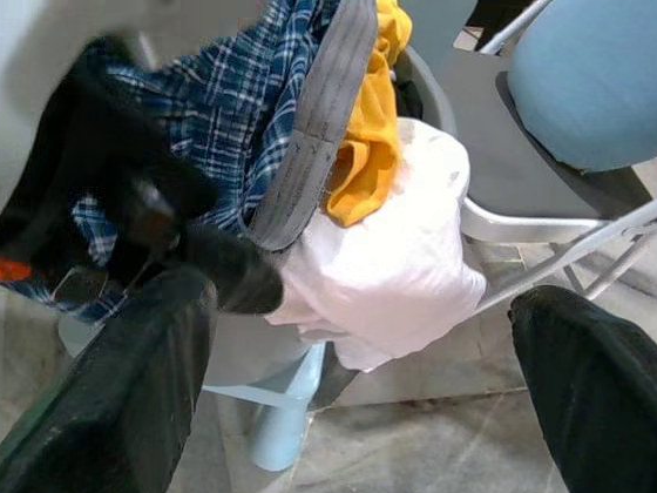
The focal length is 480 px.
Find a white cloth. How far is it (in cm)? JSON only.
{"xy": [384, 285], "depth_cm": 27.4}
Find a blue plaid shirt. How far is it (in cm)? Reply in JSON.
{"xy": [222, 101], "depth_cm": 23.3}
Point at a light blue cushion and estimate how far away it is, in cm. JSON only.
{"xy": [608, 74], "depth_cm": 62.7}
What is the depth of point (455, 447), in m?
0.867
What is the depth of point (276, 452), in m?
0.724
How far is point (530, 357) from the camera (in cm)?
9.5
